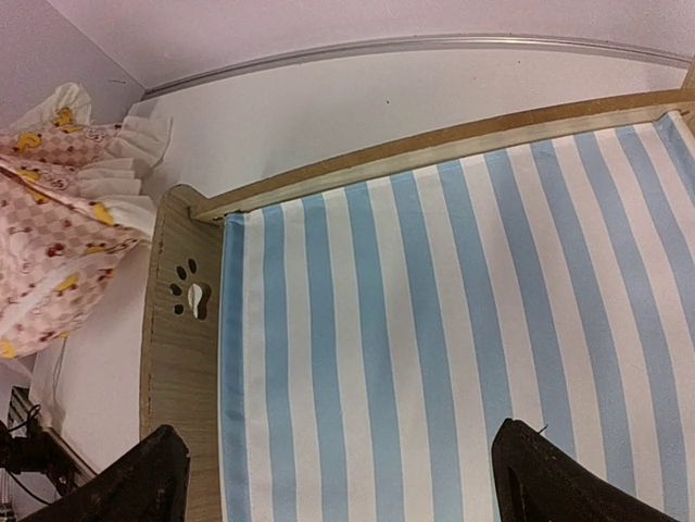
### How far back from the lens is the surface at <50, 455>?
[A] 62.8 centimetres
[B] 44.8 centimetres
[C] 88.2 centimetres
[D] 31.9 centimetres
B

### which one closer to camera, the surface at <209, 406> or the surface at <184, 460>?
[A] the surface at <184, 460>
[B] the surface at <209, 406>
A

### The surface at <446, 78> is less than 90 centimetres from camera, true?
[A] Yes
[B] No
A

